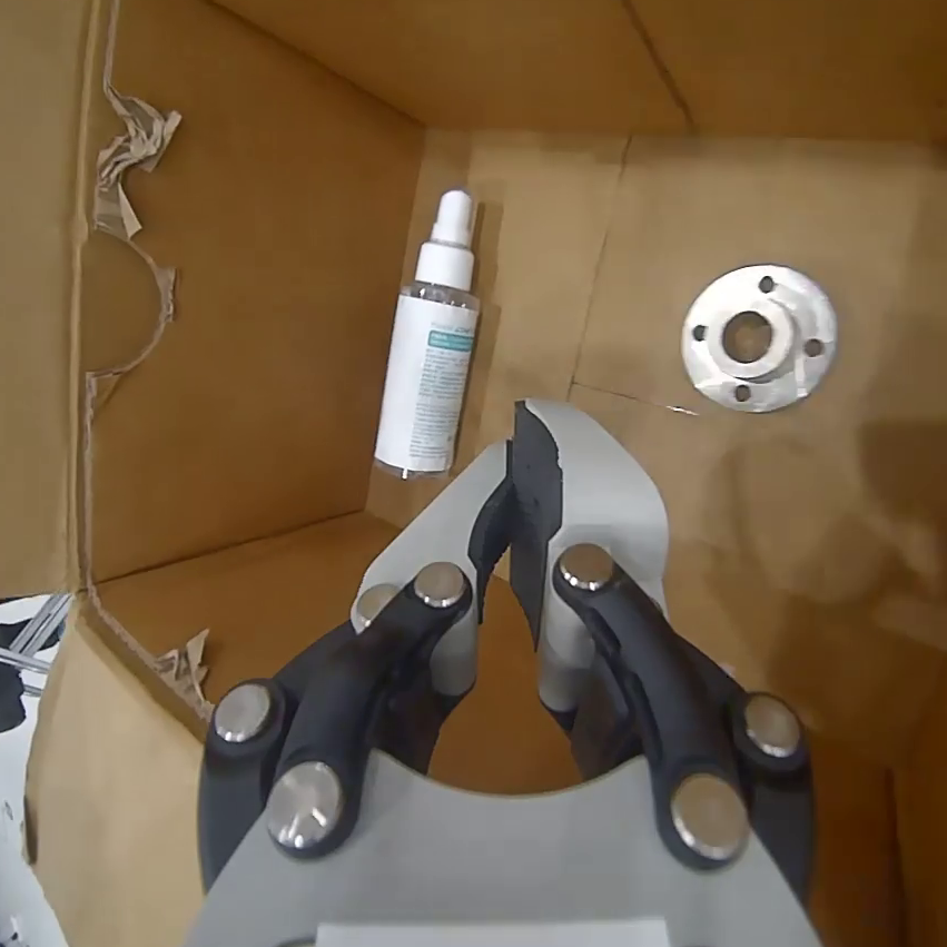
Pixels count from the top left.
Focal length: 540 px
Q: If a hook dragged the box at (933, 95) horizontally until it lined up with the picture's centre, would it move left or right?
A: left
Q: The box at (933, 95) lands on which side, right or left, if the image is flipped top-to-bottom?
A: right
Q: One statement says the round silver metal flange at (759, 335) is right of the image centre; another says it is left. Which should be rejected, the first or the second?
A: the second
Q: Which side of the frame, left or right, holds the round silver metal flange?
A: right
